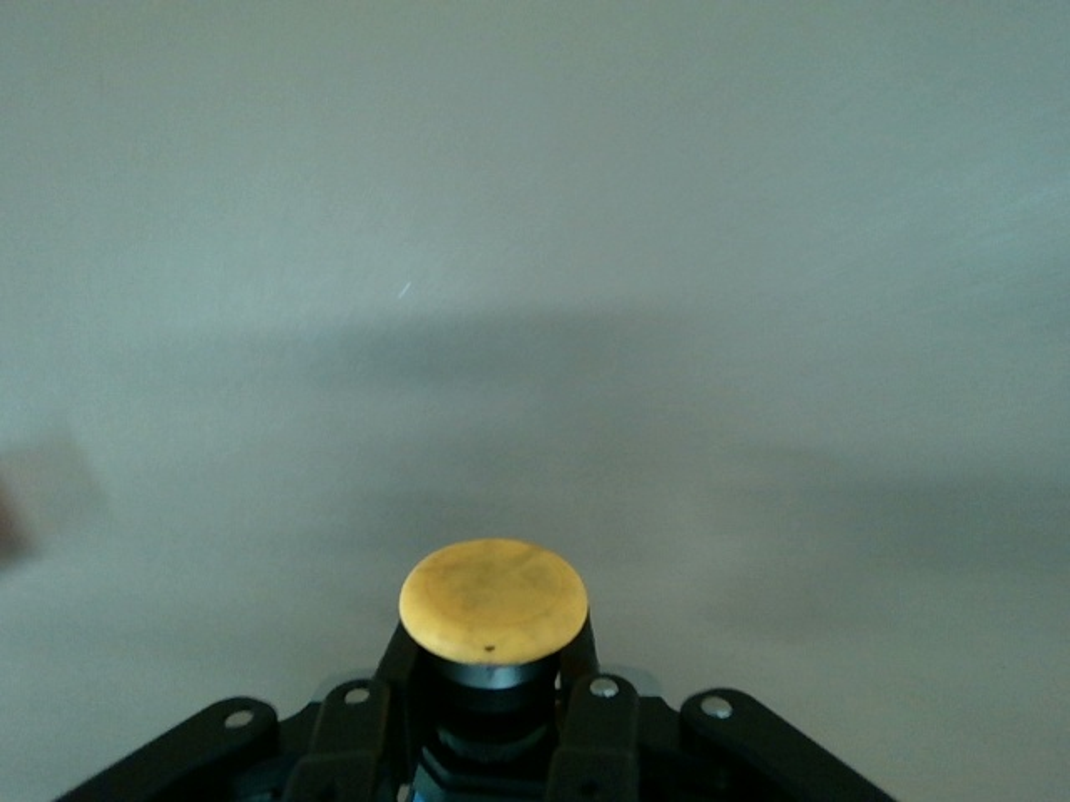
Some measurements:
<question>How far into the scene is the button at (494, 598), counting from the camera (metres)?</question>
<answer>0.139 metres.</answer>
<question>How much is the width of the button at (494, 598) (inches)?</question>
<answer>1.6 inches.</answer>
